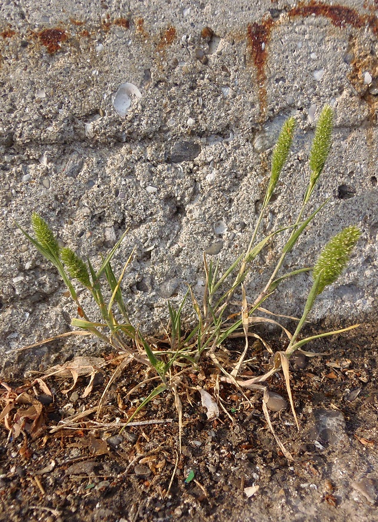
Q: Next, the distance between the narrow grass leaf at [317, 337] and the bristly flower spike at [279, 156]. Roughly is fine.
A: That's roughly 99 mm.
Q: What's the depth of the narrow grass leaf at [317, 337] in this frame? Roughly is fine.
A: It's 246 mm away.
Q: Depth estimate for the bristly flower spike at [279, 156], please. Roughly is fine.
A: I'd estimate 248 mm.
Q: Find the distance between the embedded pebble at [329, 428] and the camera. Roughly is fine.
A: About 251 mm from the camera.
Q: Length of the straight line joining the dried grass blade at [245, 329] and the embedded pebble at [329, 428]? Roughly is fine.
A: Estimated: 70 mm.
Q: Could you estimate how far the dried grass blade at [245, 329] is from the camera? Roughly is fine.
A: 271 mm from the camera.
